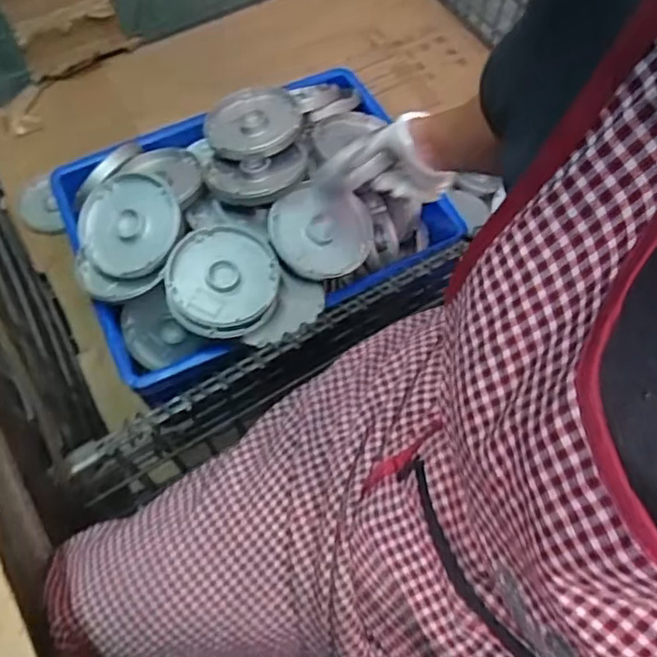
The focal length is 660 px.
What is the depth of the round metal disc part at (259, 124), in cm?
95.7
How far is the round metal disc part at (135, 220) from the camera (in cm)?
87.2
